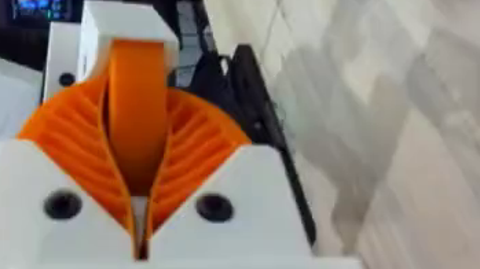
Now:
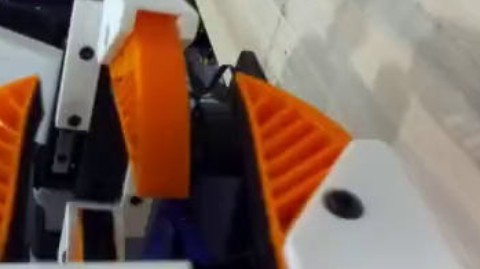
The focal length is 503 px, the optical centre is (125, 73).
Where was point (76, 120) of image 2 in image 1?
hidden
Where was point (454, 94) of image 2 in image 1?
[448, 157]
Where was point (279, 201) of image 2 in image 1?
on the gripper
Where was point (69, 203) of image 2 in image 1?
hidden
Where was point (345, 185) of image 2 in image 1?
on the gripper
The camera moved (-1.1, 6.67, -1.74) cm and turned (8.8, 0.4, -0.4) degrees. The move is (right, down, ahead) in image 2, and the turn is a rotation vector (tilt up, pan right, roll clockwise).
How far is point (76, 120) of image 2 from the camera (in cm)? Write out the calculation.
Match in image 1: hidden, so can't triangulate
Depth by eye ≈ 27.8 cm
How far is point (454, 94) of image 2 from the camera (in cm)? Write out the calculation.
Match in image 1: (448, 157)
Lens distortion: small
Corrected for the turn = (448, 157) rotated by (-8.8, -0.4, 0.4) degrees = (455, 241)
Shift in y = 241 − 94 = 147 px
Pixels from centre = 241 − 73 = 168 px
Depth = (focal length × move down − pixels from centre × move ahead) ÷ shift = (503 × 6.67 − 168 × (-1.74)) ÷ 147 = (3355.01 − (-292.32)) ÷ 147 = 3647.33 ÷ 147 = 24.8 cm
